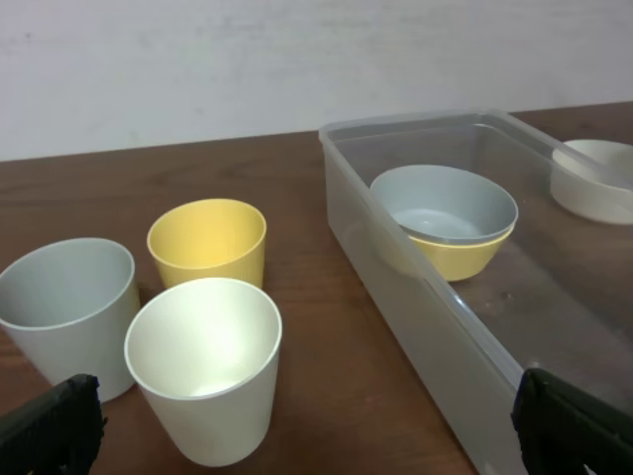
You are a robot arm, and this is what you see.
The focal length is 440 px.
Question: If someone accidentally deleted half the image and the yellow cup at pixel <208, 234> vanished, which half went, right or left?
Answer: left

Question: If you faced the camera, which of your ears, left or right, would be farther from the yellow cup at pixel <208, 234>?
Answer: left

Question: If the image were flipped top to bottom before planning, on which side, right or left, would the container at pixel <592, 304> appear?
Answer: right

